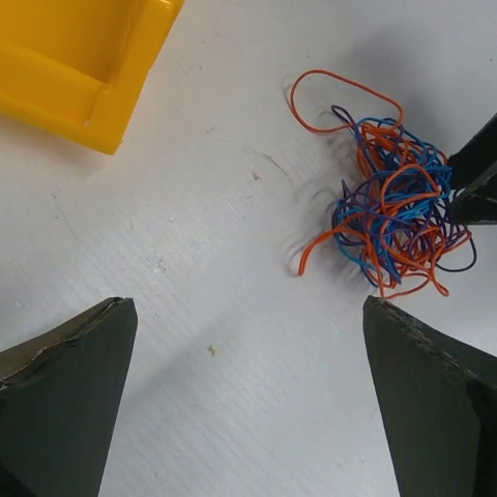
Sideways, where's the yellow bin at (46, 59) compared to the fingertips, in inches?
It comes to 3 inches left.
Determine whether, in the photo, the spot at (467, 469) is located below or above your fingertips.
In the photo, the spot at (467, 469) is below the fingertips.
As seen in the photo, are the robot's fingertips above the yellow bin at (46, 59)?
No.
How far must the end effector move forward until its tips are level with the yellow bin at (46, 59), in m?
It's 0.08 meters.
